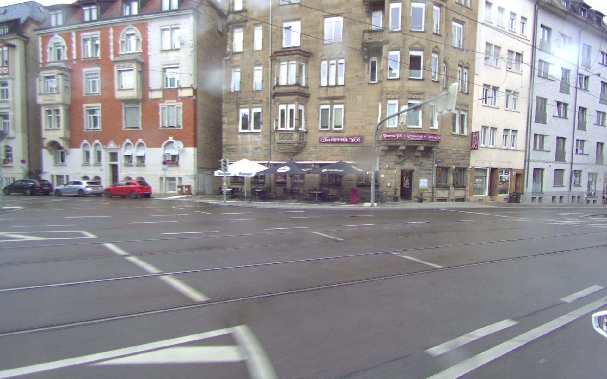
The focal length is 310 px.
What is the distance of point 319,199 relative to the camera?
78.3ft

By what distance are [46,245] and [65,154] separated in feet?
113

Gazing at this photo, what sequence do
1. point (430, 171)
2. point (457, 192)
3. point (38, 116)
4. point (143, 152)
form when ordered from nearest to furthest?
point (430, 171) < point (457, 192) < point (143, 152) < point (38, 116)

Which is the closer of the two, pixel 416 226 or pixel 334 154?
pixel 416 226

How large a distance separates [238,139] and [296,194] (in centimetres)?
729

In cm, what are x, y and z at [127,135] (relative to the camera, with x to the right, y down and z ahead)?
(-1775, -542, 3092)

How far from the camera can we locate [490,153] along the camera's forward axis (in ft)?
94.9

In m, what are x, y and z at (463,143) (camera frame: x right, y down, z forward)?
(13.71, -4.06, 27.06)

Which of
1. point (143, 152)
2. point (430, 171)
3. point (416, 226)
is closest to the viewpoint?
point (416, 226)

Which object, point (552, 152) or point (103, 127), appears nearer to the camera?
point (103, 127)

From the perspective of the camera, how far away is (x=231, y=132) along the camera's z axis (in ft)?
91.5

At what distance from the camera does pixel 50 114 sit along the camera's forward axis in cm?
3294

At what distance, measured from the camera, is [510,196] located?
3004cm

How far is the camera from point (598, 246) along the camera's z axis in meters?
8.53

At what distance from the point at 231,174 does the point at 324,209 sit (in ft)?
45.5

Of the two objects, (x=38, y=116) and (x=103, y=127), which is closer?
(x=103, y=127)

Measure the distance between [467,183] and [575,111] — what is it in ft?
69.1

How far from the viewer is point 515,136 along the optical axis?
30.7 m

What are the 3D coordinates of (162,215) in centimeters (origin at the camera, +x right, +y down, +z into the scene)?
(-542, 88, 1177)

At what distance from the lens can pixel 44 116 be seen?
32.8 meters

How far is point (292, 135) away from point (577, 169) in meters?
35.3

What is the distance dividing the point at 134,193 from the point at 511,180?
34.6 m

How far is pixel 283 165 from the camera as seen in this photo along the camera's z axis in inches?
899
